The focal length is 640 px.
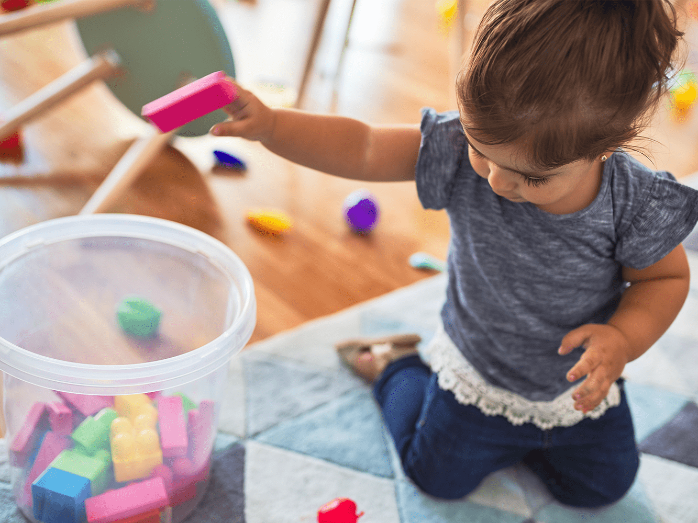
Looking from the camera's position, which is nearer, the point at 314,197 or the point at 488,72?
the point at 488,72

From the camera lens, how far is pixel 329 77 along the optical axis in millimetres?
1498

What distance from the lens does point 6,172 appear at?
3.49 feet

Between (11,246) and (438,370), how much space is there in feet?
1.55

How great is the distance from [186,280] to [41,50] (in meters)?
0.98

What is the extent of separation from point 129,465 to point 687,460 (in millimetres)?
656

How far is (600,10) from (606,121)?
0.08 m

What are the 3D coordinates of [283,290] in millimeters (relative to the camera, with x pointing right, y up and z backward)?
(-97, -42, -954)

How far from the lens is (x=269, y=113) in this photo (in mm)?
584

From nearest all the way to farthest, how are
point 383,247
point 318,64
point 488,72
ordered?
point 488,72, point 383,247, point 318,64

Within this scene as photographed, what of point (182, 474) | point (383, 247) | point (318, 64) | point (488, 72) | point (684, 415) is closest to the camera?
point (488, 72)

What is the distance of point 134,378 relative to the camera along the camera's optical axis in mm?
514

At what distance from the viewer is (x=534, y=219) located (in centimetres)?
63

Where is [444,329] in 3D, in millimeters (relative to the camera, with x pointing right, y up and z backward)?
(116, -82, -768)

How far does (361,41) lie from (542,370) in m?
1.39

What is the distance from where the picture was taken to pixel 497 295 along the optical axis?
0.68 m

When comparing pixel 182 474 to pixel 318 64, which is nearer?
pixel 182 474

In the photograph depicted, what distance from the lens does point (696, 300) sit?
42.0 inches

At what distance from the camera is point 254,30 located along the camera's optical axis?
1.75m

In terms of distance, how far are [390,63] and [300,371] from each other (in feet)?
3.78

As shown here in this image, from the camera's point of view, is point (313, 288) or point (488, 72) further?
point (313, 288)

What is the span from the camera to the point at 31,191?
1033 mm

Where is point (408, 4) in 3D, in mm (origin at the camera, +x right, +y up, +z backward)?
(205, 878, -2178)
